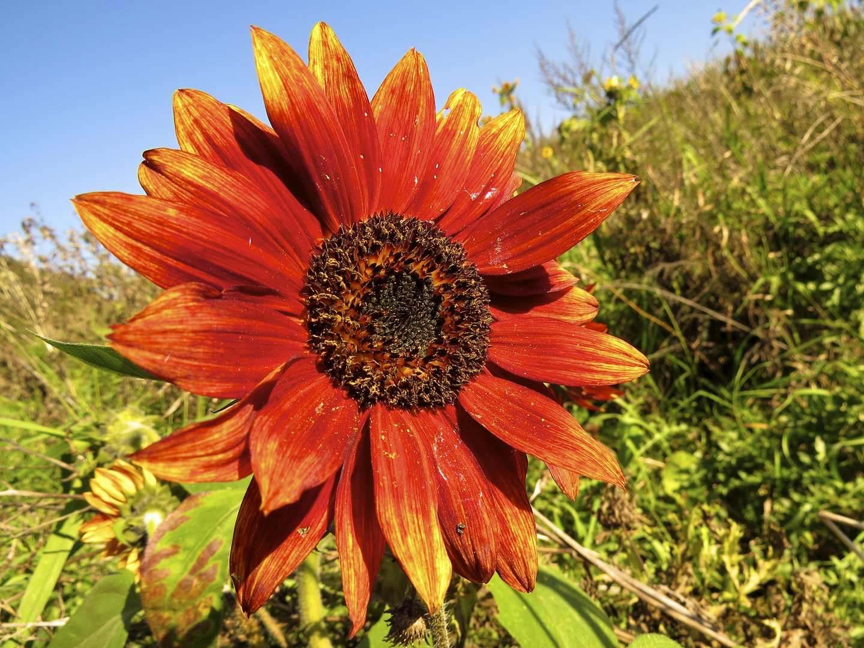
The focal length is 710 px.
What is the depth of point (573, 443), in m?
0.181
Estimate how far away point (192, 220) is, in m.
0.154
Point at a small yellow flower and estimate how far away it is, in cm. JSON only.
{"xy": [125, 509], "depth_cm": 21.7}
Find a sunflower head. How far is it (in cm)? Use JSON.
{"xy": [365, 321], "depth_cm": 19.1}
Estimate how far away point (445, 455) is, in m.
0.183
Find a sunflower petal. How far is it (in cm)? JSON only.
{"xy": [184, 242], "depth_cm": 15.3}
